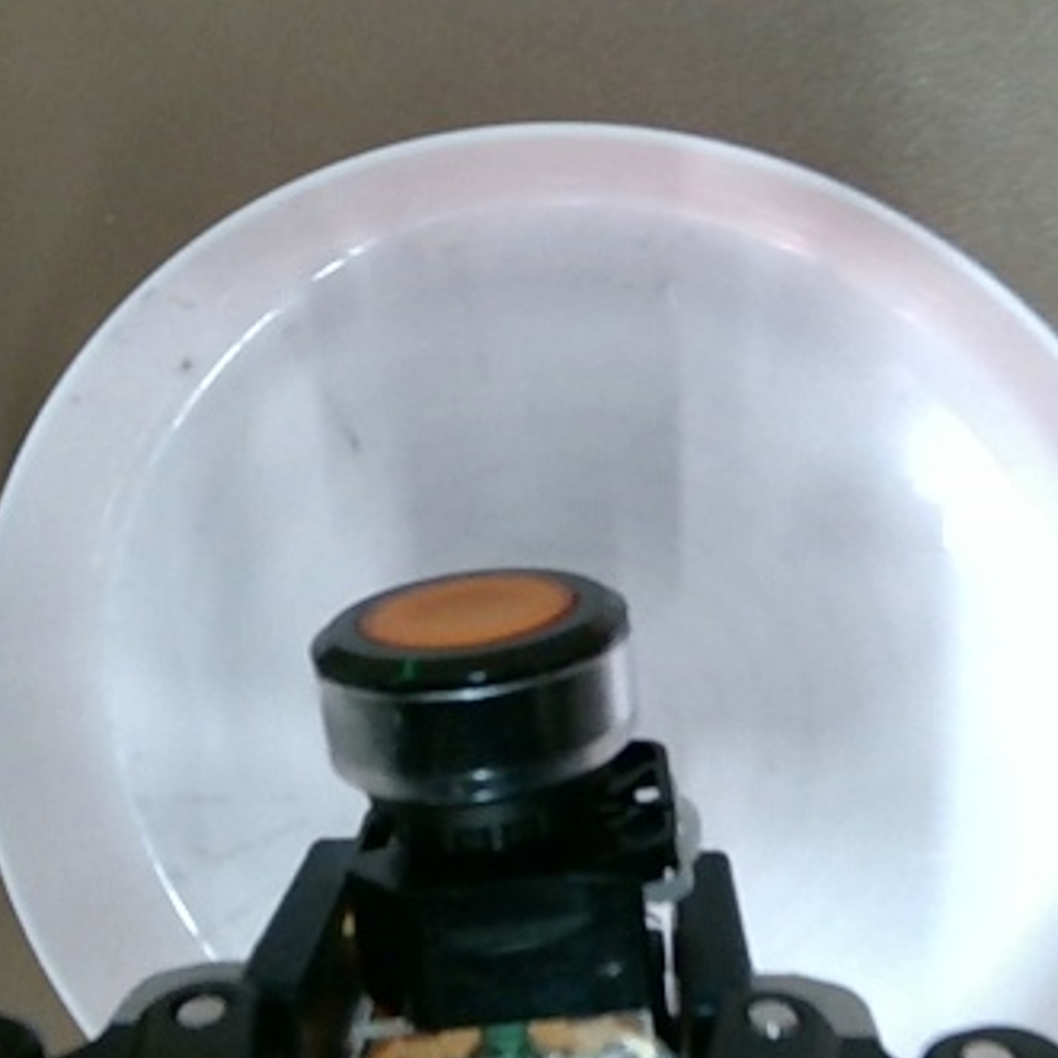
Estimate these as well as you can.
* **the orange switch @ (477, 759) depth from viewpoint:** 12.6 centimeters
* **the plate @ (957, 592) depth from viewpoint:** 18.2 centimeters
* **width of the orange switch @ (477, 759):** 3.3 centimeters
